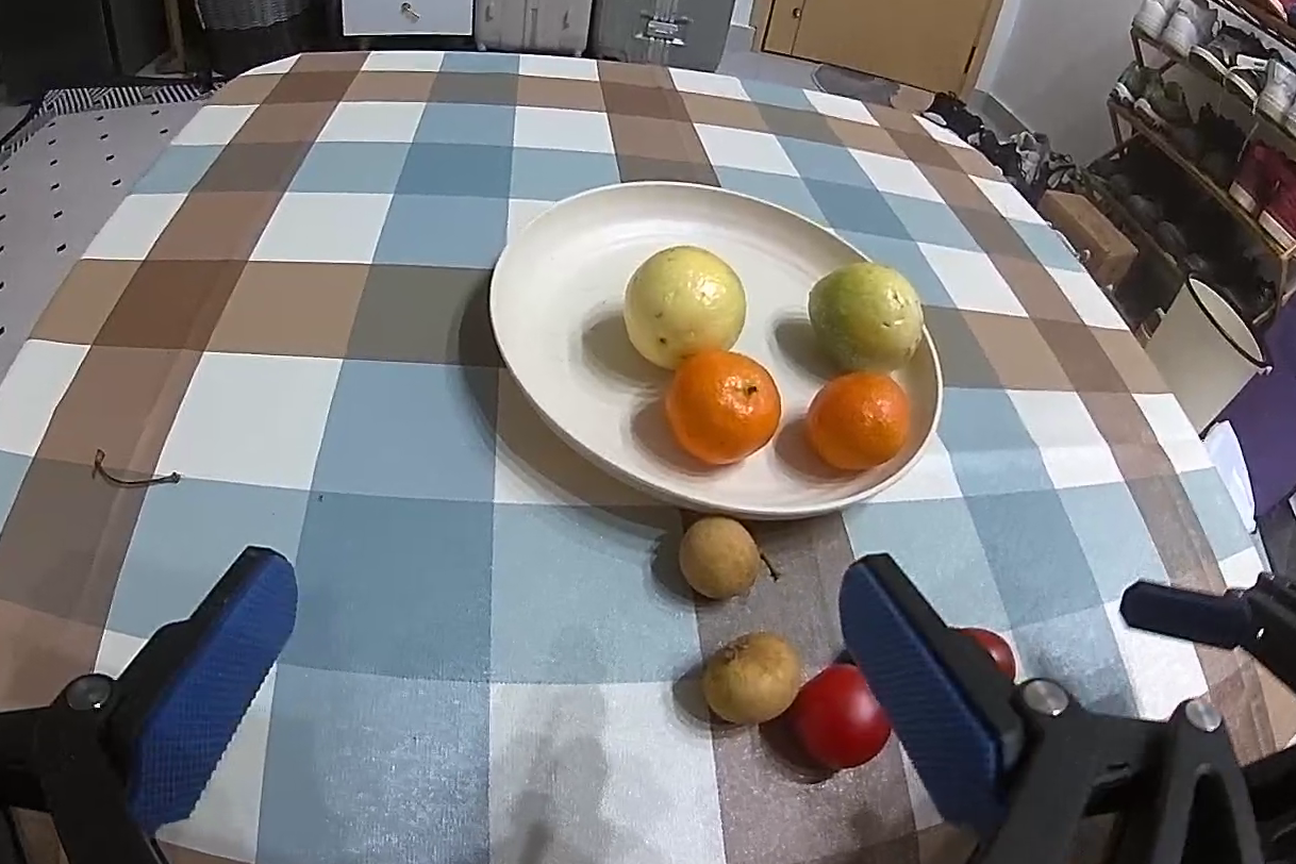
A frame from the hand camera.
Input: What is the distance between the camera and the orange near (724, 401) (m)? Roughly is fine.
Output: 0.22 m.
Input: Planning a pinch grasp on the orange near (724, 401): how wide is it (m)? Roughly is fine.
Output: 0.04 m.
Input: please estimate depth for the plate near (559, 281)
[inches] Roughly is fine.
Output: 12 in.
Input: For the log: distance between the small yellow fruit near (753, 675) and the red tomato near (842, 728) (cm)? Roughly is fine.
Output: 3 cm.
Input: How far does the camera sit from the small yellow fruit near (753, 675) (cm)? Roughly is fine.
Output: 16 cm.
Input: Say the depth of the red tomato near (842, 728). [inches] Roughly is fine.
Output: 6 in.
